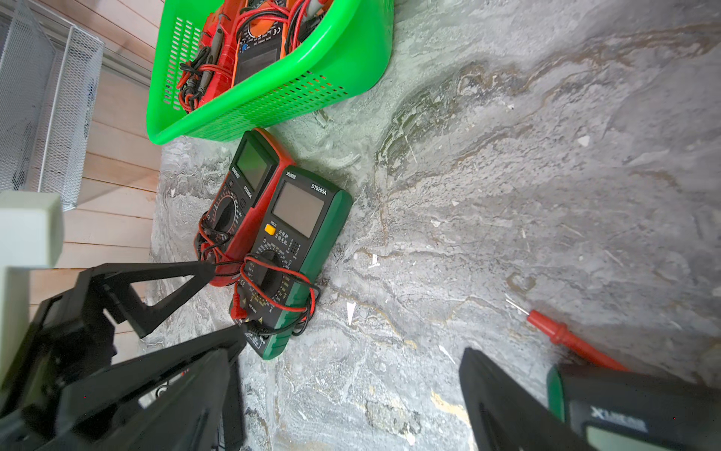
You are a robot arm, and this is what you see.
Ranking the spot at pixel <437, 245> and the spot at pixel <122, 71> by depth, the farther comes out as the spot at pixel <122, 71>.
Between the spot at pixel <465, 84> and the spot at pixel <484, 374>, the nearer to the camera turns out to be the spot at pixel <484, 374>.
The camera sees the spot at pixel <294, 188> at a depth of 25.6 cm.
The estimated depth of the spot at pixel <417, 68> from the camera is 22.3 cm.
